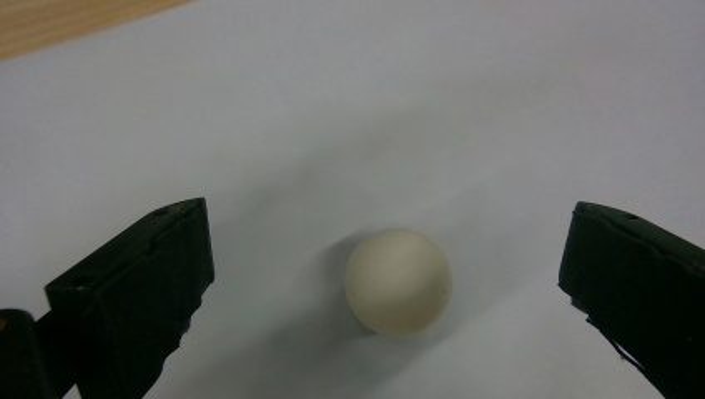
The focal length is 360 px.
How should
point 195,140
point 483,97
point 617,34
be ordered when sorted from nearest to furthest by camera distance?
point 195,140, point 483,97, point 617,34

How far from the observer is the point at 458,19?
219mm

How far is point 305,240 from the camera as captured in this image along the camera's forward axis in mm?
157

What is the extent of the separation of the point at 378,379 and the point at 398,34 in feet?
0.597

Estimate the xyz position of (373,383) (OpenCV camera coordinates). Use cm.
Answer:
(0.9, 7.1, 13.8)

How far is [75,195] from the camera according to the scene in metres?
0.156

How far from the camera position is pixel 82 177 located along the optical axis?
0.160 metres

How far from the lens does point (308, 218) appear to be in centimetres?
16.1

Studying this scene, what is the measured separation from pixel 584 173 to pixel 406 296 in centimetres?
12.9

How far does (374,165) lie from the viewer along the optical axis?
175 mm

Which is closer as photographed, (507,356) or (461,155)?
(507,356)

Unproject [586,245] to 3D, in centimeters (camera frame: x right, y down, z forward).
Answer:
(5.2, 1.0, 7.9)

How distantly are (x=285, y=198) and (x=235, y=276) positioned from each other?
4.0 cm

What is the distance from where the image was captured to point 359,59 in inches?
7.88

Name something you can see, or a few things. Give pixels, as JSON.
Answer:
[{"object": "small cream ball", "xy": [398, 281]}]

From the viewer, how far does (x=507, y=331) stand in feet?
0.491

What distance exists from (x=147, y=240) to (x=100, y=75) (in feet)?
0.523

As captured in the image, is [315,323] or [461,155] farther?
[461,155]
